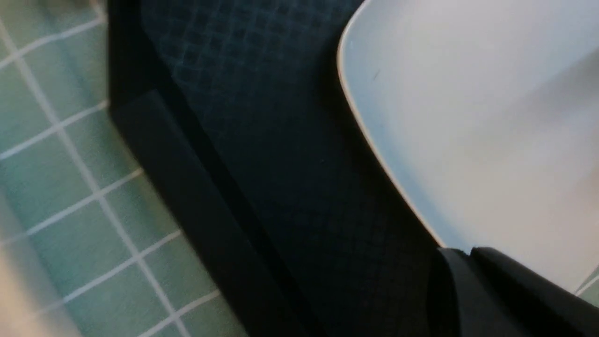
- depth to the plate at (468, 117): 277 mm
- nearer the camera, the spot at pixel (489, 58) or the spot at pixel (6, 163): The spot at pixel (6, 163)
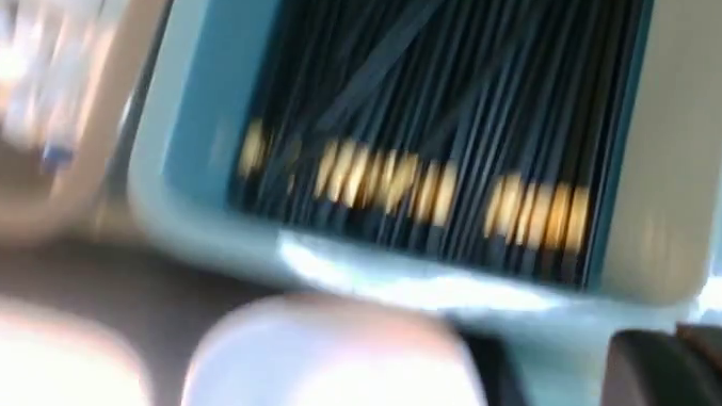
- depth to the spot at pixel (166, 285): 427 mm
- nearer the camera, the spot at pixel (127, 387) or the spot at pixel (718, 310): The spot at pixel (718, 310)
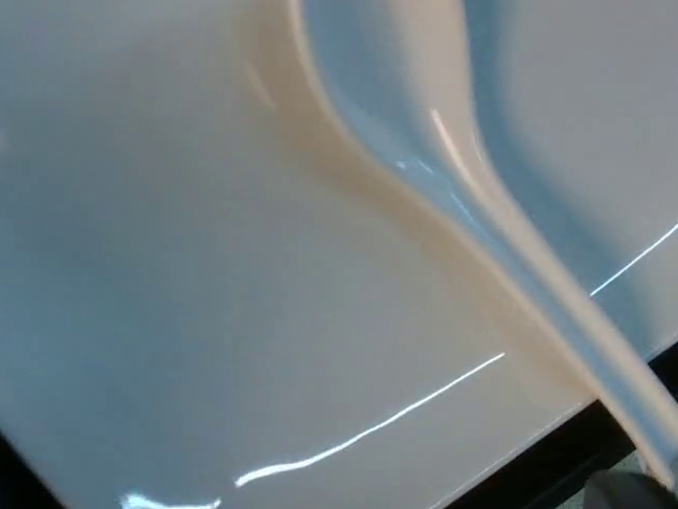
- depth to the plate at (47, 231): 196 mm
